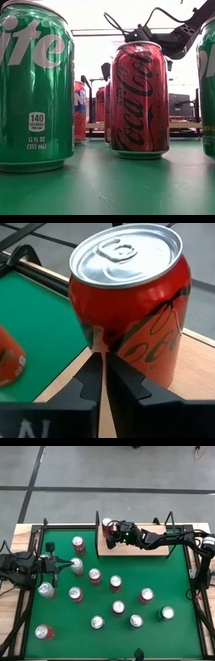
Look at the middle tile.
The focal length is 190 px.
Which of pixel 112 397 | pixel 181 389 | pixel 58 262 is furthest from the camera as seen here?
pixel 58 262

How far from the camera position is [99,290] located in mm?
96

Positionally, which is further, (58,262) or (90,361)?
(58,262)

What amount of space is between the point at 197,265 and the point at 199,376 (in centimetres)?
166.5

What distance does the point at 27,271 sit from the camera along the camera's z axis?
40.8 centimetres

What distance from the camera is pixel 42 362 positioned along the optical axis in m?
0.27

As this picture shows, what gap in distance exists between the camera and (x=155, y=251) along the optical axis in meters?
0.10

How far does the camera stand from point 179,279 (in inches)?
3.90

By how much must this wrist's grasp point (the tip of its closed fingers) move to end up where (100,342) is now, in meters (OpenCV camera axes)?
(-0.003, -0.011, 0.002)

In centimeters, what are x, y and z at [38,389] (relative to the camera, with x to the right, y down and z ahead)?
(-8.8, 7.6, 23.9)

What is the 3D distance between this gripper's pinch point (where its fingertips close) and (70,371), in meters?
0.10

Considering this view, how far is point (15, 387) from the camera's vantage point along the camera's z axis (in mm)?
246

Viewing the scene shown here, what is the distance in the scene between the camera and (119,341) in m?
0.11

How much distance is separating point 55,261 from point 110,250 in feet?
6.97

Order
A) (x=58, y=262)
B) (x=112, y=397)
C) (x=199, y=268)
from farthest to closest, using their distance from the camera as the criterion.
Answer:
(x=58, y=262) → (x=199, y=268) → (x=112, y=397)

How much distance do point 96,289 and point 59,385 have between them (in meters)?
0.13

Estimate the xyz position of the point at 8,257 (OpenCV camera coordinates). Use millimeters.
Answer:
(-234, -172, 436)

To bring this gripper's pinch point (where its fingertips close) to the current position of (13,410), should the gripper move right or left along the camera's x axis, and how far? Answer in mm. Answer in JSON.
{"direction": "left", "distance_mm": 16}

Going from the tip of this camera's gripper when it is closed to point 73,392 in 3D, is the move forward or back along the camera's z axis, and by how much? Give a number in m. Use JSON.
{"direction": "back", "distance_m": 0.048}

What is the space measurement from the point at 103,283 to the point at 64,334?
0.21 metres

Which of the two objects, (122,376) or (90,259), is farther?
(90,259)

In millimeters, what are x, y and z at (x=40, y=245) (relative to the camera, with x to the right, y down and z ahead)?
(-833, -1057, 2344)

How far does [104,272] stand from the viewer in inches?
3.82

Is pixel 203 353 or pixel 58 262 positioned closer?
pixel 203 353

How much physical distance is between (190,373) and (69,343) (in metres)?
0.16

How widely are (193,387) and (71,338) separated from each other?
17.2cm

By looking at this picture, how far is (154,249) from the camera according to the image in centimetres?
10.3
